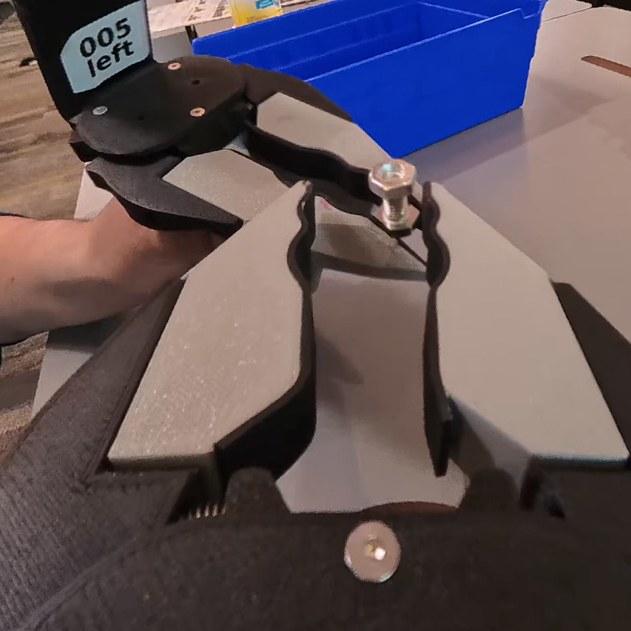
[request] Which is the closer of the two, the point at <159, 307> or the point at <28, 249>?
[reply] point at <159, 307>
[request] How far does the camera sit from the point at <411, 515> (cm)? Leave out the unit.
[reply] 5.7
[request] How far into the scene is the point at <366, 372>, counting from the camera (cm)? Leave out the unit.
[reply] 26.5
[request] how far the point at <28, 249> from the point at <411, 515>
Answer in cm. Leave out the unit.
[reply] 32.8
